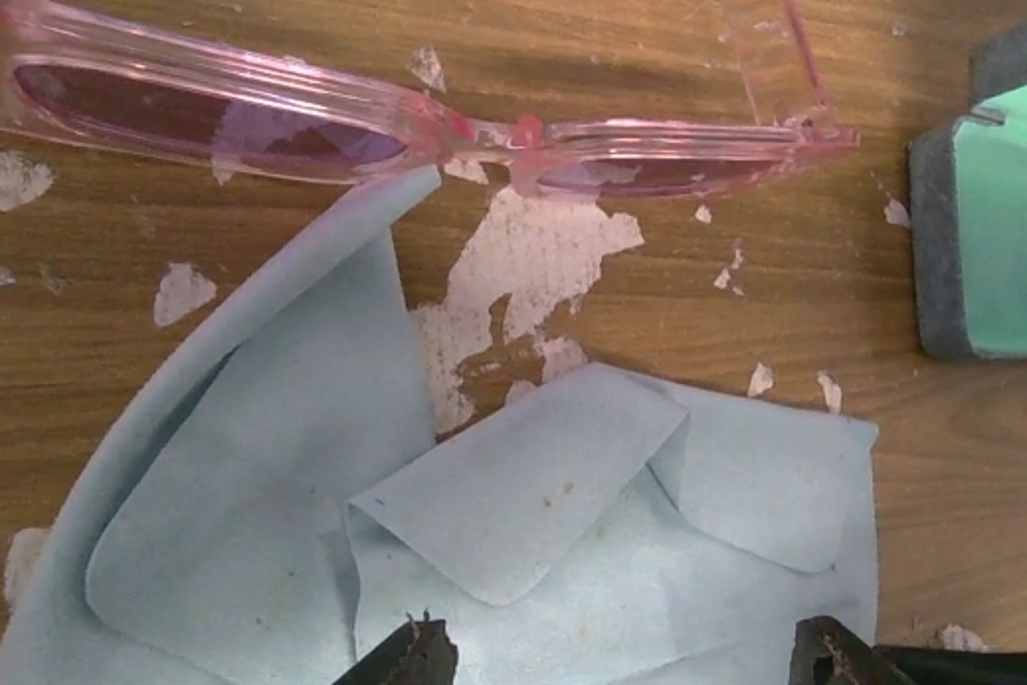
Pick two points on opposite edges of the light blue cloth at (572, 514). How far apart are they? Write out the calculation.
True span ≈ 17.3 cm
Edge pixels: (60, 514), (871, 514)
Apparent span = 871 - 60 = 811 px
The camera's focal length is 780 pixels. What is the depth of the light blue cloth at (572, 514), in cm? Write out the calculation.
Distance = focal length · true span / apparent span = 780 · 17.3 / 811 = 16.6 cm
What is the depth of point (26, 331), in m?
0.118
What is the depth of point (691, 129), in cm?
13.2
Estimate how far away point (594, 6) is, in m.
0.171
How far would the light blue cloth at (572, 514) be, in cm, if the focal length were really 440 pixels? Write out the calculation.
Distance = focal length · true span / apparent span = 440 · 17.3 / 811 = 9.4 cm
